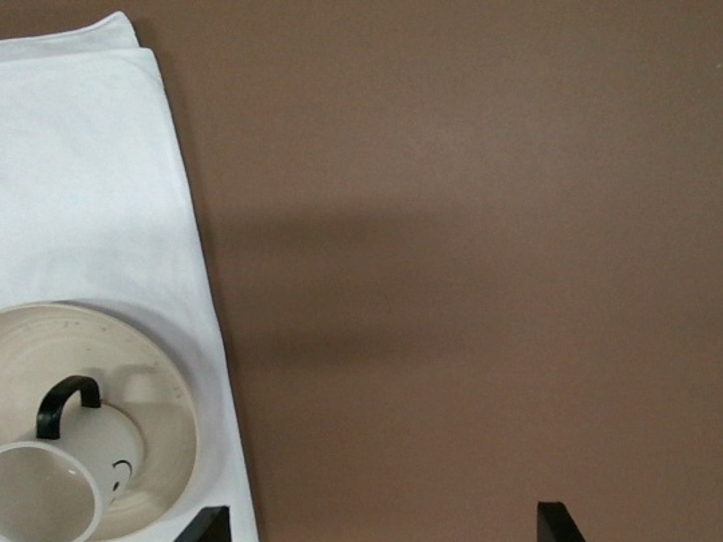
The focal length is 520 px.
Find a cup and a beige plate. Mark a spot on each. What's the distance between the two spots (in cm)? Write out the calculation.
Cup: at (54, 483), depth ≈ 45.9 cm
Beige plate: at (38, 342), depth ≈ 44.7 cm
Gap in the image plane ≈ 12.6 cm
Depth gap = 45.9 - 44.7 = 1.2 cm
Straight-line distance = sqrt(gap in the image plane^2 + depth gap^2) = sqrt(12.6^2 + 1.2^2) = 12.7 cm
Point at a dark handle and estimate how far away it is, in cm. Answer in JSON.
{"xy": [50, 409], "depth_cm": 38.8}
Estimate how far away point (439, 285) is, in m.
0.459
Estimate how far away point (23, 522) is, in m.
0.420
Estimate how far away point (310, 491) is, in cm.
50.6
